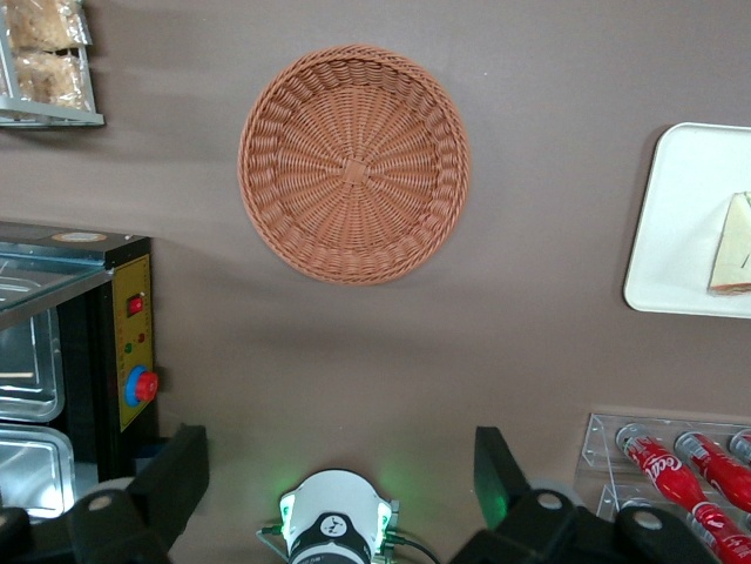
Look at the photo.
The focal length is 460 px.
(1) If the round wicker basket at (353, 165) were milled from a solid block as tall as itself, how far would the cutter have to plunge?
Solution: 4.5 cm
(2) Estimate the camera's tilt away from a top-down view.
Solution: 15 deg
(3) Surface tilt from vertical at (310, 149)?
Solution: 90 deg
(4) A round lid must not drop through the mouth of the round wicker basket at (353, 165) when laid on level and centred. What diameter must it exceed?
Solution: 27.6 cm
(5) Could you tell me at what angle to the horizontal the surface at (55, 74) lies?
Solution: 15 deg
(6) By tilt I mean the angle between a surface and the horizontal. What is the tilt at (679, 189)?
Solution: 0 deg
